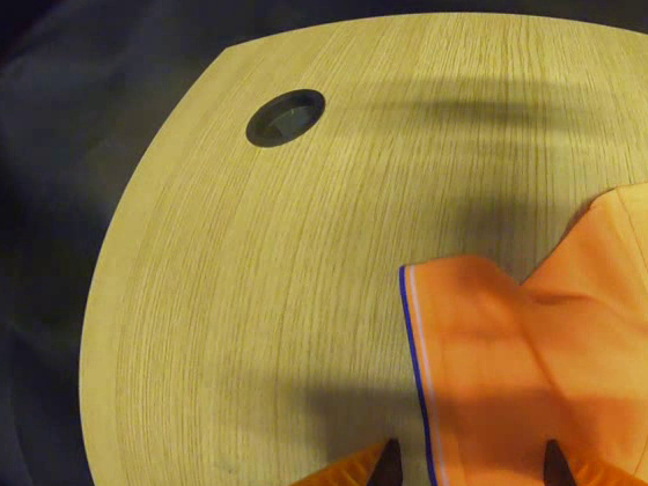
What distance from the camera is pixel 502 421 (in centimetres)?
11.8

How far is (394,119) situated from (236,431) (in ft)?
0.72

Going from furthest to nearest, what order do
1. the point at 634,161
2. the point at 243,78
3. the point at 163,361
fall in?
the point at 243,78, the point at 163,361, the point at 634,161

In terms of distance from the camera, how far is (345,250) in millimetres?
189

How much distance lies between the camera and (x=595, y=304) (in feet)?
0.40

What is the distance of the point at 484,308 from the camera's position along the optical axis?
0.14m

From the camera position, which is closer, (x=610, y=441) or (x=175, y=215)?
(x=610, y=441)

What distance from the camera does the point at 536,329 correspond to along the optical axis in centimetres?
12.9

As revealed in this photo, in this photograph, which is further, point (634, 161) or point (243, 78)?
point (243, 78)

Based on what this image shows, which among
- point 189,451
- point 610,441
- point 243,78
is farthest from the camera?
point 243,78

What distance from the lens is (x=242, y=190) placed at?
239 millimetres

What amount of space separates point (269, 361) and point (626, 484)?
17.0 cm

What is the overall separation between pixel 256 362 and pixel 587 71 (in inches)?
11.50

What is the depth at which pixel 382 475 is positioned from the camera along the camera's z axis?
0.11 m

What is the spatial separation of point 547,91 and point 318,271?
18.5cm

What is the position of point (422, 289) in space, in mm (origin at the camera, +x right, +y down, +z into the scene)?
(44, 24, 159)

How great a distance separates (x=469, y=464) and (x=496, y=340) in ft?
0.20

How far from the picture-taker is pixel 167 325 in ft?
0.73

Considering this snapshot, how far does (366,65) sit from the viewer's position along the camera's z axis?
253 mm

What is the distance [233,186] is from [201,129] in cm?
9.9

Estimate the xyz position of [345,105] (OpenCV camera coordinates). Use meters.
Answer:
(0.007, -0.104, 0.238)

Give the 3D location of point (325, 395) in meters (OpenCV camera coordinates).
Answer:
(-0.004, 0.080, 0.163)
